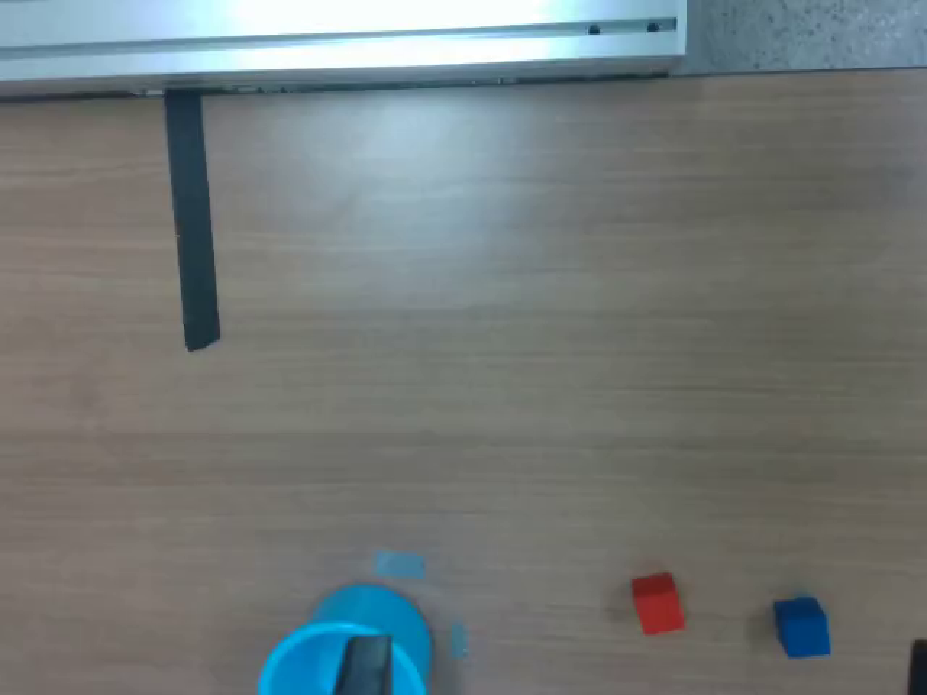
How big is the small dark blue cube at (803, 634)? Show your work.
Real span ≈ 3.4 cm
Opposite edges: (798, 598), (807, 657)
Apparent span = √((807 - 798)² + (657 - 598)²) = 60 px
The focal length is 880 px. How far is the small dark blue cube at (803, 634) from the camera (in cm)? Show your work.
Depth = focal length × real span / apparent span = 880 × 3.4 / 60 = 49.9 cm
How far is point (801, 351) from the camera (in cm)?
52.6
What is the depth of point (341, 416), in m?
0.56
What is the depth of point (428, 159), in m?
0.53
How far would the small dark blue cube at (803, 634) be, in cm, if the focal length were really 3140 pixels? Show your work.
Depth = focal length × real span / apparent span = 3140 × 3.4 / 60 = 177.9 cm
